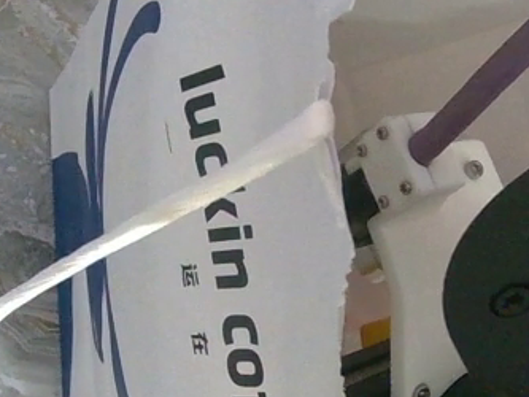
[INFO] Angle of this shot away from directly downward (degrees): 32
